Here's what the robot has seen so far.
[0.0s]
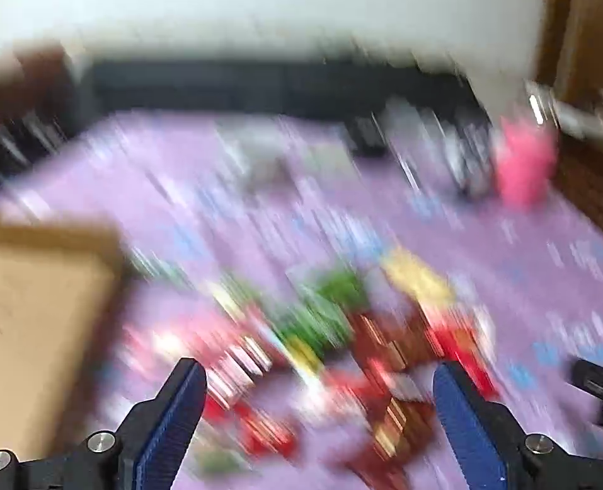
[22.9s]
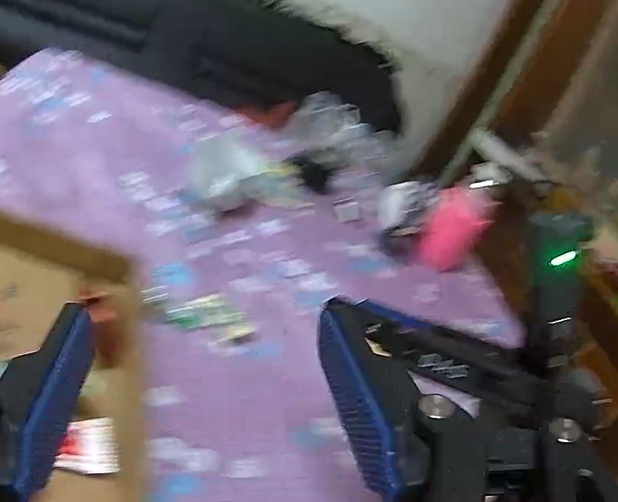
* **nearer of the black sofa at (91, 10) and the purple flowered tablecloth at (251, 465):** The purple flowered tablecloth.
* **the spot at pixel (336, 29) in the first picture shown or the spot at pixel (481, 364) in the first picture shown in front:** The spot at pixel (481, 364) in the first picture shown.
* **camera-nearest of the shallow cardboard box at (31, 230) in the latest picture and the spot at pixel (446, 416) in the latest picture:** The spot at pixel (446, 416) in the latest picture.
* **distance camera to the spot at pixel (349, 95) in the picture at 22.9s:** 1707 millimeters.
